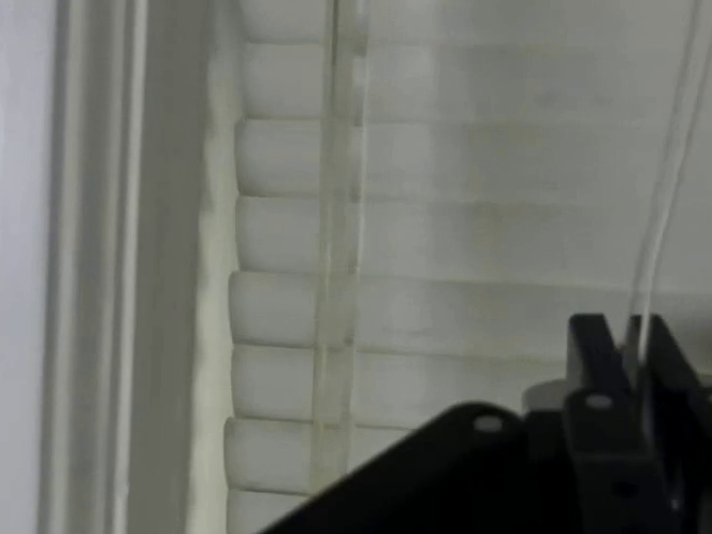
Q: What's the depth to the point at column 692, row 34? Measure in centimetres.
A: It's roughly 17.7 centimetres from the lens.
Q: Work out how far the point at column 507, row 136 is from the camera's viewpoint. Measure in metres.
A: It's about 0.190 metres away.
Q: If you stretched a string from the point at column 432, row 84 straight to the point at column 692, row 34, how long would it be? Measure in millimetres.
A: 63 millimetres or so.
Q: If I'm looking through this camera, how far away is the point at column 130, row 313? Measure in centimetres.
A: Roughly 19.9 centimetres.
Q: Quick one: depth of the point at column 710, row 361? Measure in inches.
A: Estimated at 7.0 inches.
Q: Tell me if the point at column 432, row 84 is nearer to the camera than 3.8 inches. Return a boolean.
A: False
